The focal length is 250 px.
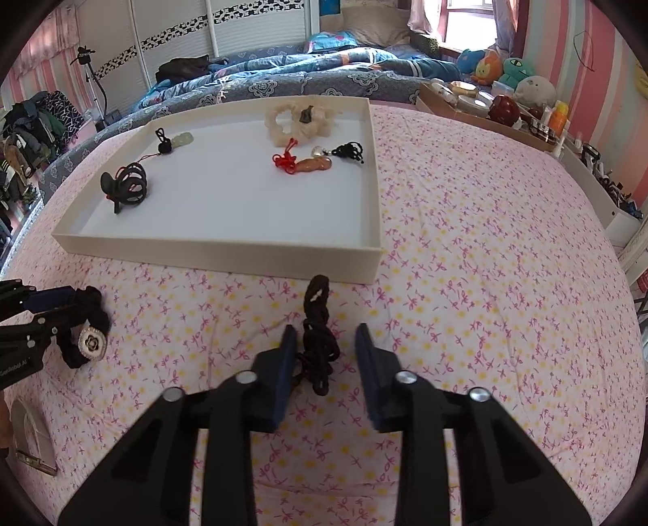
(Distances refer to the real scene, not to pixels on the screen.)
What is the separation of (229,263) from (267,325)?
0.044m

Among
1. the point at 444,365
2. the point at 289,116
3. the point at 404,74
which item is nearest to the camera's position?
the point at 444,365

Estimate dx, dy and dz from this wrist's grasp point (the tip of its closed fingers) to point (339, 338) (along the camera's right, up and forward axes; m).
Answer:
(0.007, -0.003, 0.000)

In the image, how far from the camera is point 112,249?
0.148 m

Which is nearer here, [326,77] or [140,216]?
[140,216]

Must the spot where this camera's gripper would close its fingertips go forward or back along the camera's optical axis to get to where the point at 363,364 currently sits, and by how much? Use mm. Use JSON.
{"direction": "back", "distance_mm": 34}

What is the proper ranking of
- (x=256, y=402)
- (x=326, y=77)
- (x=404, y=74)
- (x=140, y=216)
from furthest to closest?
(x=404, y=74) → (x=326, y=77) → (x=140, y=216) → (x=256, y=402)

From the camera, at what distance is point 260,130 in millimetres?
267

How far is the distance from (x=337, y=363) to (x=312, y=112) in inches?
9.69

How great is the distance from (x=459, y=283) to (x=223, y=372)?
152 mm

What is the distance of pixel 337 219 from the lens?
17.7 centimetres

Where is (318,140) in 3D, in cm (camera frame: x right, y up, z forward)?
(-0.7, 13.5, 24.4)

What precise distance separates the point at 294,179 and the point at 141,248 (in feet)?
0.448

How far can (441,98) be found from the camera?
40.2cm

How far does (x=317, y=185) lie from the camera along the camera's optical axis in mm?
200

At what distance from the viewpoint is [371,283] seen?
14.5 cm

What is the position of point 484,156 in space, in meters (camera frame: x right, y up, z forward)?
(0.199, 0.136, 0.243)

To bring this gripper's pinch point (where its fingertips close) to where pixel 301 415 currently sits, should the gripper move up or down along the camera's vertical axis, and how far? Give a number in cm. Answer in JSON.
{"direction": "down", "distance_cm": 3.7}

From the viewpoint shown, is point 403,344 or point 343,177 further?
point 343,177

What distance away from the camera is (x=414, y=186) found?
0.201 metres

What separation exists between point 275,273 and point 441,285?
10.4cm

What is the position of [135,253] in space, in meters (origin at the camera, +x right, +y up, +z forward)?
(-0.140, 0.010, 0.147)

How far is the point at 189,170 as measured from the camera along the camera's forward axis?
0.227 m

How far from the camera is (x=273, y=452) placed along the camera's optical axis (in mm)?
94

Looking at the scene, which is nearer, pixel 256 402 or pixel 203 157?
pixel 256 402

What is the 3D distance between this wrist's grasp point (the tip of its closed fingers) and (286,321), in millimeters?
24

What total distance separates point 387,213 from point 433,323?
0.089 meters
